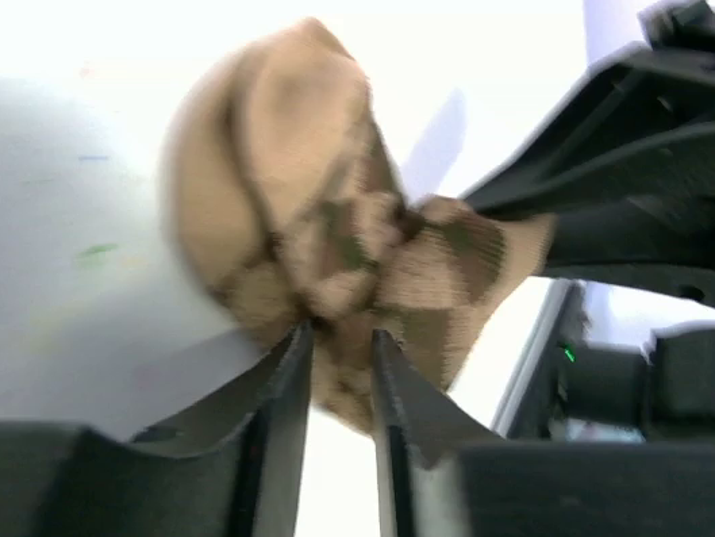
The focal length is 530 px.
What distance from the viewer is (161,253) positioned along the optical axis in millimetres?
127

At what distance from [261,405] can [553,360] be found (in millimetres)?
361

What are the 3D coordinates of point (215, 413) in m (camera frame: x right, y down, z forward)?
(-0.023, 0.023, 0.084)

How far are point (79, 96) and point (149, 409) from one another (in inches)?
2.80

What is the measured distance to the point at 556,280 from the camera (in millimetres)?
453

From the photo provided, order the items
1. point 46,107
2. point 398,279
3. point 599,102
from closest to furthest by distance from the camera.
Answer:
point 46,107, point 398,279, point 599,102

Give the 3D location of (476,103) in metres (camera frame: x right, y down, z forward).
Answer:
(0.065, -0.090, 0.290)

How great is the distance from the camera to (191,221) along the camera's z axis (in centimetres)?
13.2

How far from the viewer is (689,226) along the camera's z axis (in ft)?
0.55

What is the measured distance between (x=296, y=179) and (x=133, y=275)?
0.05 m

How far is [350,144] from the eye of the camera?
0.16 metres

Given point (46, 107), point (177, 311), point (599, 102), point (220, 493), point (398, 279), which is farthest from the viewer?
point (599, 102)

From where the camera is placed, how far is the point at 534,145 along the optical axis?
197 mm

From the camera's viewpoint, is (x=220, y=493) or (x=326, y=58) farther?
(x=326, y=58)

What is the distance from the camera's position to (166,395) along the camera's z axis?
0.13 m

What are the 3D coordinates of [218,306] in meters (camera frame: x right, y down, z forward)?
(-0.037, 0.010, 0.142)

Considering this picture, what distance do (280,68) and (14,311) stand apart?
0.08 m

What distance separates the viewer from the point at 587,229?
0.19 meters

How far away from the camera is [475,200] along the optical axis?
0.19 metres

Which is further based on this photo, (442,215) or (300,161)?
(442,215)

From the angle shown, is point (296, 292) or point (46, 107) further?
point (296, 292)

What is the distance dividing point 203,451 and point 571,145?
0.16 metres

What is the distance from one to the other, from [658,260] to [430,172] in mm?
111
